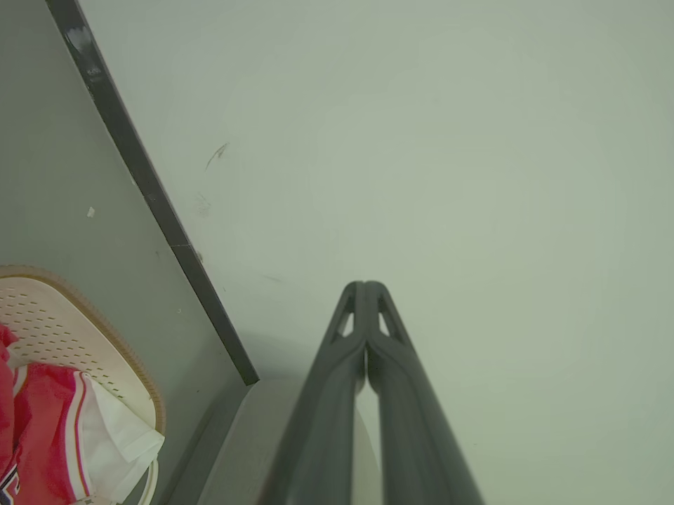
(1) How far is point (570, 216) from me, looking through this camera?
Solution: Depth: 49.3 cm.
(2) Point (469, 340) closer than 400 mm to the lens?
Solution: nope
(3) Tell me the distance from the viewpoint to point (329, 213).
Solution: Depth: 58.2 cm.
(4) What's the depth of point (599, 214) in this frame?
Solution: About 48.0 cm.
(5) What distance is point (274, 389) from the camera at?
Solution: Roughly 68.4 cm.
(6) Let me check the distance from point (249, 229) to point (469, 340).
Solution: Straight line: 48.3 cm.
